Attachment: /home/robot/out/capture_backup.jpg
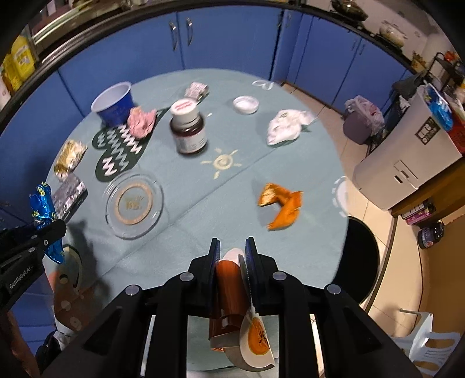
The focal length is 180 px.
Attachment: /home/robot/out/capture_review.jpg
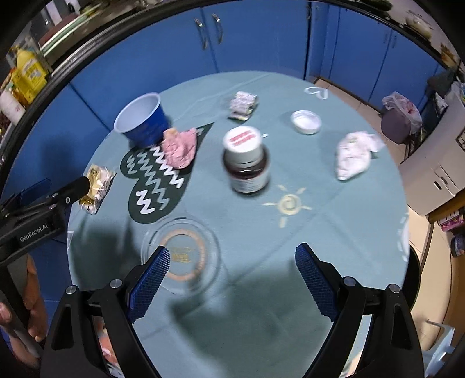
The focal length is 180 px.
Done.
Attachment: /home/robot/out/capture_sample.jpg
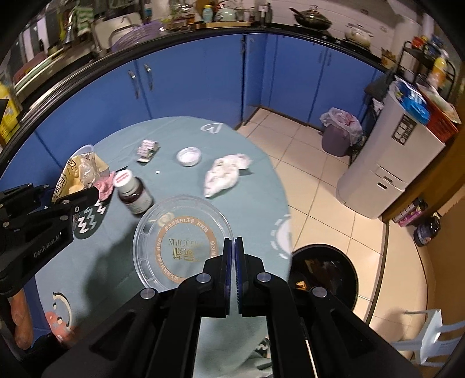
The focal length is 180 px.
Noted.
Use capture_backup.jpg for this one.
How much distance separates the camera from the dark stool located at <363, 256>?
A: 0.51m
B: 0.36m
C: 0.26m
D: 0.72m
B
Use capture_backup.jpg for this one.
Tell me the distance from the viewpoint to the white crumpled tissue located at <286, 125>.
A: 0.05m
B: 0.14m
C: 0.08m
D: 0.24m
D
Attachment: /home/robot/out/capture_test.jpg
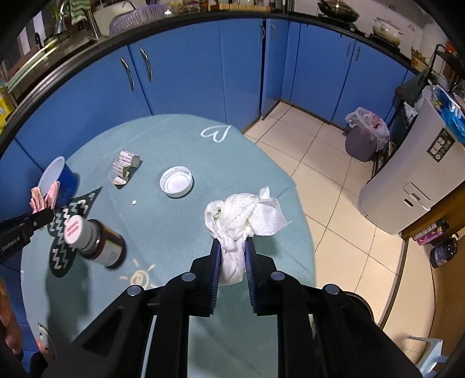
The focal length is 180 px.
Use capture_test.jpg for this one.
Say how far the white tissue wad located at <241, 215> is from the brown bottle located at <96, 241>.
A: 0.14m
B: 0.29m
A
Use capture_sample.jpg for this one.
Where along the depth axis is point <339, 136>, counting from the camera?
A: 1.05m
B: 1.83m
A
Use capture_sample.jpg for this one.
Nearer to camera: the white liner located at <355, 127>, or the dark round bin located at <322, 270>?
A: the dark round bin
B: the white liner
A
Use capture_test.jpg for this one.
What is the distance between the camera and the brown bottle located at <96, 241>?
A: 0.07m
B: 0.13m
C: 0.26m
B
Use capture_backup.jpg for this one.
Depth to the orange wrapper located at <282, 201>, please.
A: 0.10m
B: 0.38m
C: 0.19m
C
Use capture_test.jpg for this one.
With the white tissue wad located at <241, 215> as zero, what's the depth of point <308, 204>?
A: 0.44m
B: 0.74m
B
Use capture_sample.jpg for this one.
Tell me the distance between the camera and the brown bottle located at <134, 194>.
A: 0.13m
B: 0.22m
B
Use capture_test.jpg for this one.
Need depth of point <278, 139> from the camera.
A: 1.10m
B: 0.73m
A
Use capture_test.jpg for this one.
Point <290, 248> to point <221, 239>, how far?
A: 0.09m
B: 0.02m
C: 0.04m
A
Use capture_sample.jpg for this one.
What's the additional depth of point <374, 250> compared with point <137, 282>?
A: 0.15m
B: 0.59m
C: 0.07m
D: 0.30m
B
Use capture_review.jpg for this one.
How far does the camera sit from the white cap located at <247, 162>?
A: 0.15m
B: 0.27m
A
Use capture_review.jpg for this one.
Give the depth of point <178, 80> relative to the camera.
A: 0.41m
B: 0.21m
A
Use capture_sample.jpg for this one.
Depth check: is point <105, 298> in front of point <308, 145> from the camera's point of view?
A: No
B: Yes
B
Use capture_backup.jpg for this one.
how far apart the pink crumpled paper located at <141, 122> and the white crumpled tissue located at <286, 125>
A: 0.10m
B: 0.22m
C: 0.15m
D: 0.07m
B
